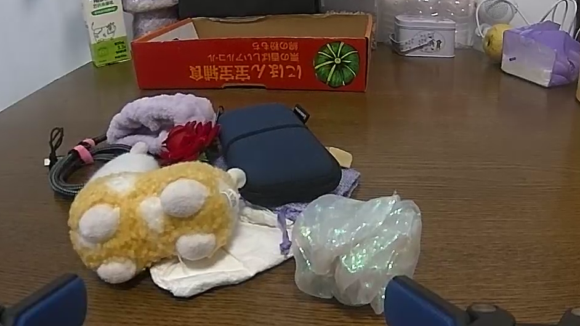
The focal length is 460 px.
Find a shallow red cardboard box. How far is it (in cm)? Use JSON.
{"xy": [292, 53], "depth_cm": 55.7}
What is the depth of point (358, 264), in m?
0.20
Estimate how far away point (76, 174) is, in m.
0.41
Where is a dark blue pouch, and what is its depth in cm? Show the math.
Location: (289, 166)
Endpoints: (227, 163), (323, 146)
Apparent span = √((323 - 227)² + (163 - 146)²) = 97 px
Physical span ≈ 6.8 cm
Distance from the camera = focal length × physical span / apparent span = 460 × 6.8 / 97 = 32.2 cm
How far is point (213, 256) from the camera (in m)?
0.27
